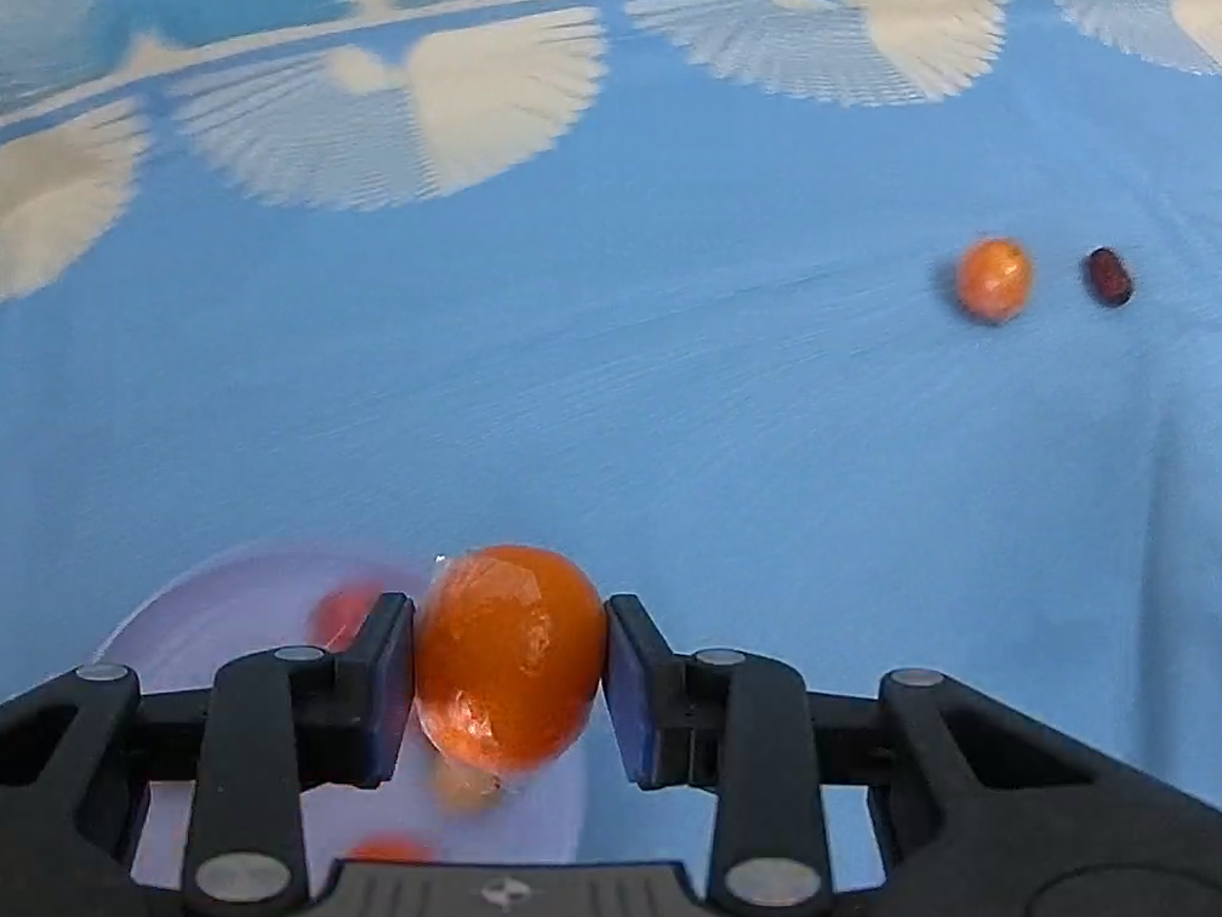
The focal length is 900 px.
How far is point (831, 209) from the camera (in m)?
0.45
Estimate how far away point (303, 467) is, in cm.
39.6
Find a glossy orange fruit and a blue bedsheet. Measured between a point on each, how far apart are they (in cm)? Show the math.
Glossy orange fruit: pixel (510, 655), depth ≈ 12.9 cm
Blue bedsheet: pixel (662, 376), depth ≈ 40.3 cm
Offset in the image plane ≈ 8.2 cm
Depth offset = 40.3 - 12.9 = 27.4 cm
Total distance = sqrt(offset in the image plane^2 + depth offset^2) = sqrt(8.2^2 + 27.4^2) = 28.6 cm
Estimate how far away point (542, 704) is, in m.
0.13
